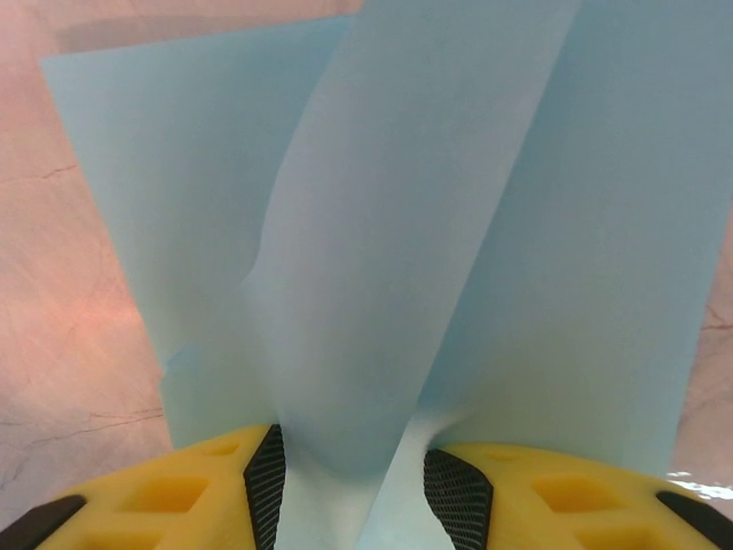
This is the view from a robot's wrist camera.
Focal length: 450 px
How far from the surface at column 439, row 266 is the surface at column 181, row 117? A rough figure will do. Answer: 0.04 meters.
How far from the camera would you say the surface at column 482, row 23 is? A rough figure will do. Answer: 0.05 meters.
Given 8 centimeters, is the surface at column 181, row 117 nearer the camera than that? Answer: Yes.
